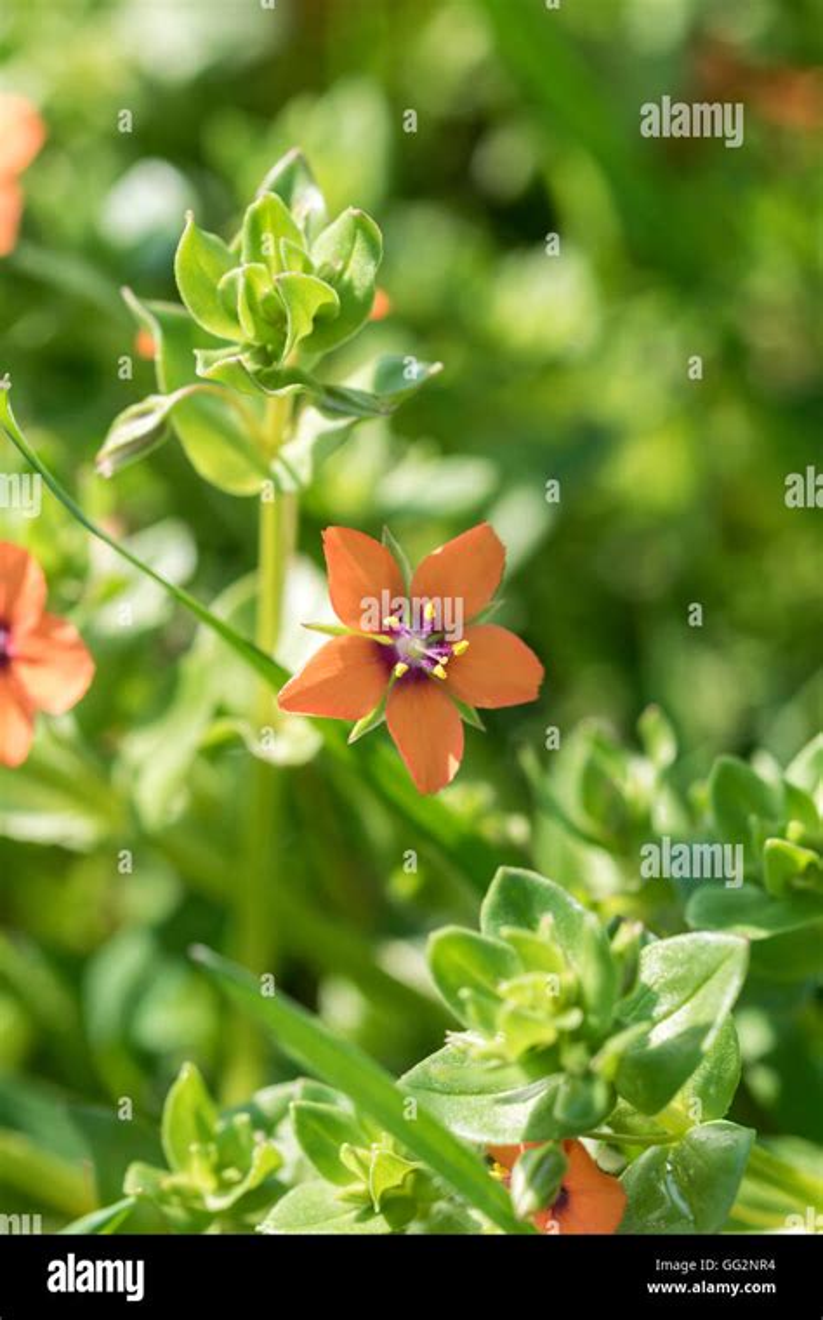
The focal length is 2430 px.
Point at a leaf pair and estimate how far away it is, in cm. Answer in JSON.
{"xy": [592, 1046], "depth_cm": 10.3}
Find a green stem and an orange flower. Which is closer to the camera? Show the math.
Green stem: at (261, 773), depth ≈ 13.1 cm
Orange flower: at (415, 648), depth ≈ 11.0 cm
Depths: 11.0 < 13.1
Closer to the camera: orange flower
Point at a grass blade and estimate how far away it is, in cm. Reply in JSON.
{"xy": [367, 1088], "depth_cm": 10.2}
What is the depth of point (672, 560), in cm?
17.4
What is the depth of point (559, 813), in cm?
12.4
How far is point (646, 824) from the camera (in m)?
0.122
